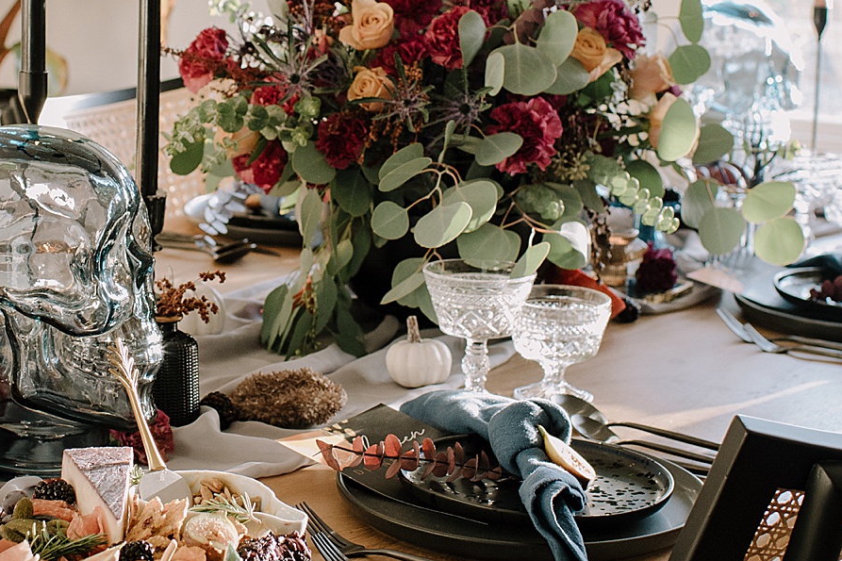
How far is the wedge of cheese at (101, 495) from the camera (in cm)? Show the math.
Opposite edges: (110, 445), (110, 544)
Real size ≈ 6.5 cm
Size in the image = 544 - 445 = 99 px
Focal length ≈ 1720 px
Depth = focal length · real size / size in the image = 1720 · 6.5 / 99 = 112.9 cm
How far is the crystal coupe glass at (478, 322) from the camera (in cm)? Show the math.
Opposite edges: (479, 271), (479, 391)
Real size ≈ 10.4 cm
Size in the image = 391 - 271 = 120 px
Depth = focal length · real size / size in the image = 1720 · 10.4 / 120 = 149.1 cm
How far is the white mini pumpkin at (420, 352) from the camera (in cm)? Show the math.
Opposite edges: (437, 336), (404, 387)
Real size ≈ 5.8 cm
Size in the image = √((437 - 404)² + (387 - 336)²) = 61 px
Depth = focal length · real size / size in the image = 1720 · 5.8 / 61 = 163.5 cm
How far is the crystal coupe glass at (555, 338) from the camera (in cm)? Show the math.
Opposite edges: (561, 287), (561, 407)
Real size ≈ 10.5 cm
Size in the image = 407 - 287 = 120 px
Depth = focal length · real size / size in the image = 1720 · 10.5 / 120 = 150.5 cm
